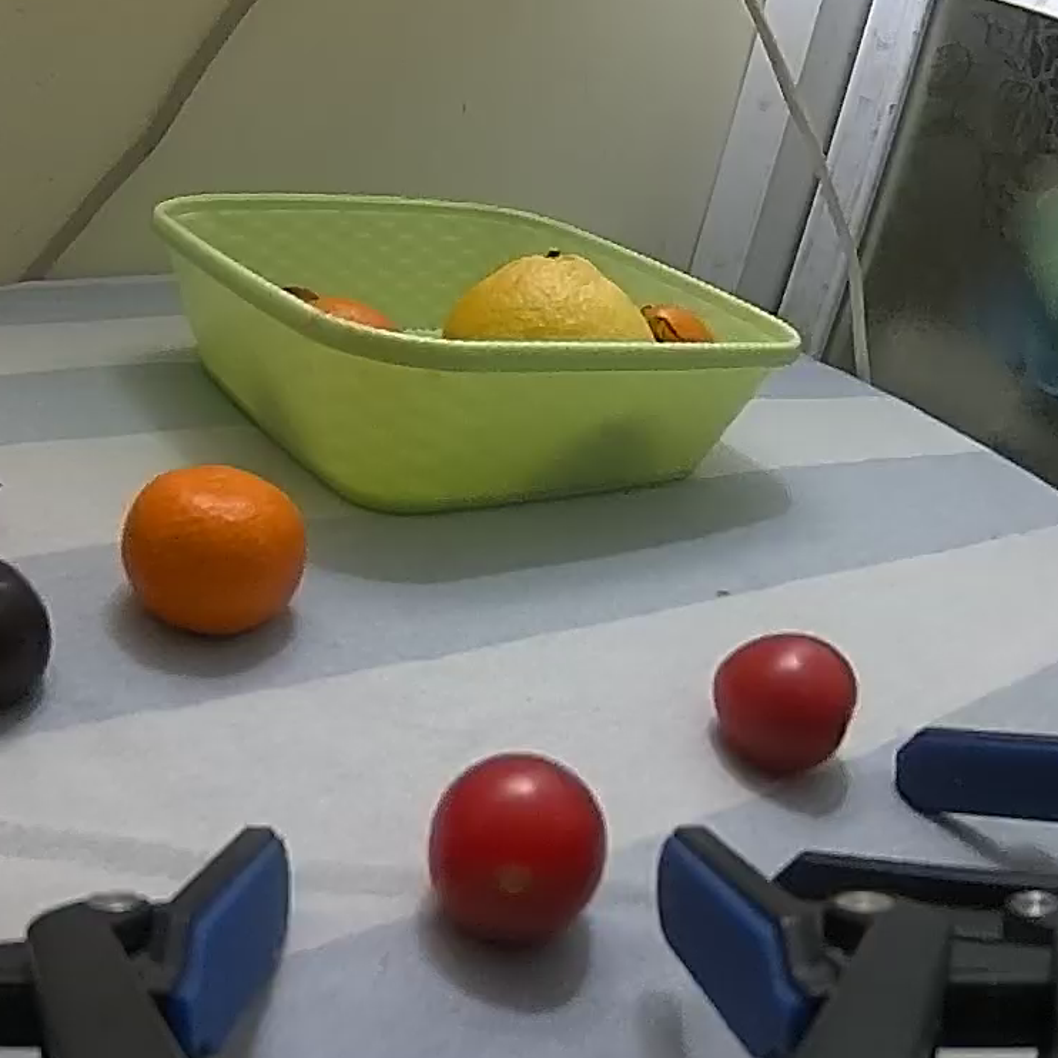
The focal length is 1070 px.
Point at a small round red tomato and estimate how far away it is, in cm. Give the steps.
Position in the image: (515, 824)
Endpoints: (517, 755), (517, 944)
Apparent size = 944 − 755 = 189 px
Actual size ≈ 2.9 cm
Depth = focal length × actual size ÷ apparent size = 1070 × 2.9 ÷ 189 = 16.4 cm
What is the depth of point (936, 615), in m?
0.295
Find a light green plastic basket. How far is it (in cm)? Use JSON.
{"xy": [404, 419], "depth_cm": 25.4}
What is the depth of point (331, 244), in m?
0.381
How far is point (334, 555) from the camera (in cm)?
25.3
